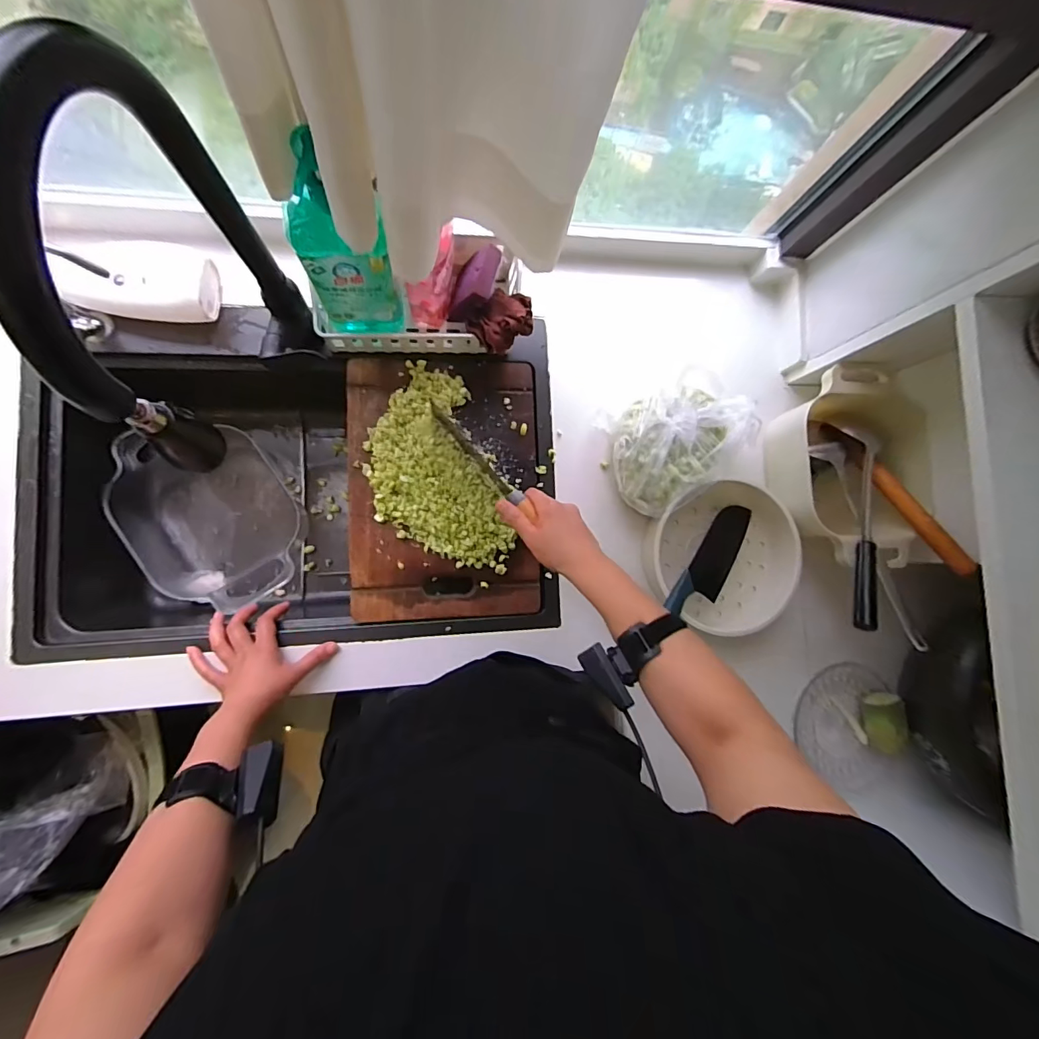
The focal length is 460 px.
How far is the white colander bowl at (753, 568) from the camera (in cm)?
66.9
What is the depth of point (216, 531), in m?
0.675
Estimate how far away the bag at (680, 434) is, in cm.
64.1
